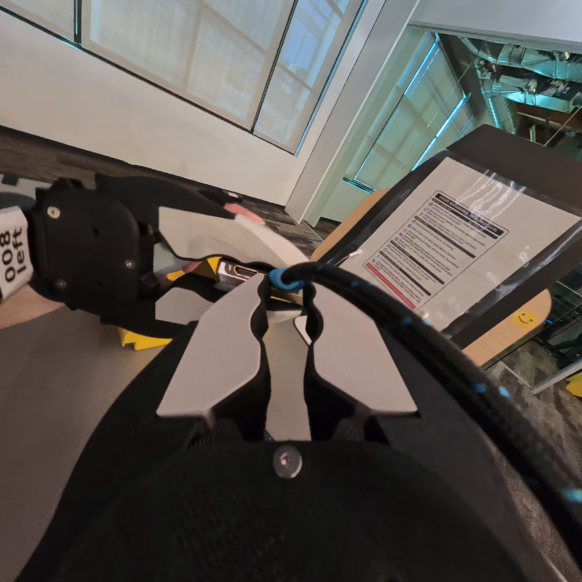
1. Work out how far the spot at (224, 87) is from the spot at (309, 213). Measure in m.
Looks like 1.909 m.
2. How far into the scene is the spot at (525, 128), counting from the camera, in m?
That's 4.356 m.
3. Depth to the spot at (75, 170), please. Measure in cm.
193.0 cm or so.
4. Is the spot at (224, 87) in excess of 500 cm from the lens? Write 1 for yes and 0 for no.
0
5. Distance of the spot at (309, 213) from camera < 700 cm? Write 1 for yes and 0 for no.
1
